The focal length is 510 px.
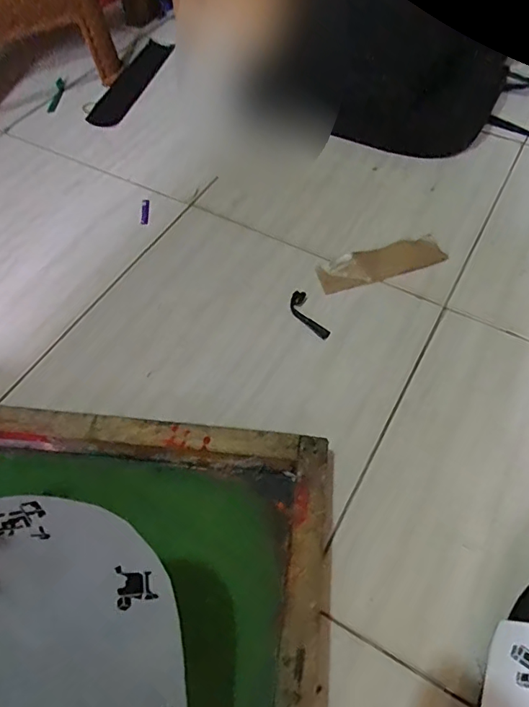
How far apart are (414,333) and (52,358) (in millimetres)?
450

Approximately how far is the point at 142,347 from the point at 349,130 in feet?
1.73

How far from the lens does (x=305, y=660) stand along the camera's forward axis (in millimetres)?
394

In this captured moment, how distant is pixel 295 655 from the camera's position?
0.40 metres

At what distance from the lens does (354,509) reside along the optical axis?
1.683ft

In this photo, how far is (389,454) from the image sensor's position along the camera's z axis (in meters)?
0.55

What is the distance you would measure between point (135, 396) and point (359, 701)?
37.2 cm

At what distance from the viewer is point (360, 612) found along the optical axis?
0.46m

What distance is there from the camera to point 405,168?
82.2 cm

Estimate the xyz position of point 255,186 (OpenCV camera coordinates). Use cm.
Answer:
(-1.4, -26.3, 79.9)

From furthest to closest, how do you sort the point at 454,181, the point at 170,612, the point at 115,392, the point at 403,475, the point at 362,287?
the point at 454,181 → the point at 362,287 → the point at 115,392 → the point at 403,475 → the point at 170,612

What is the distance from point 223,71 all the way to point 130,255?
44.6cm

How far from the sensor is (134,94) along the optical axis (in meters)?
0.96

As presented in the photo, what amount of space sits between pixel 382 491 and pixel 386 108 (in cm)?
63.5

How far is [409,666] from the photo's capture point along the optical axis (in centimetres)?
43.5

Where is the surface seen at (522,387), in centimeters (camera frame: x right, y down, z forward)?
(29.6, 3.9, 57.9)

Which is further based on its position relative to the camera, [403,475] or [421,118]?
[421,118]

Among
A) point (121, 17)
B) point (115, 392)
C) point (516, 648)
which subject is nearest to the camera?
point (516, 648)

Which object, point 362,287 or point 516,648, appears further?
point 362,287

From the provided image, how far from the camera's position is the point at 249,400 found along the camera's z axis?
22.87 inches

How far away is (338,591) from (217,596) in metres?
0.11

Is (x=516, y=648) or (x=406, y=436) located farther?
(x=406, y=436)

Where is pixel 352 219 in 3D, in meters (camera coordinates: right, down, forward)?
(0.133, -0.203, 0.768)
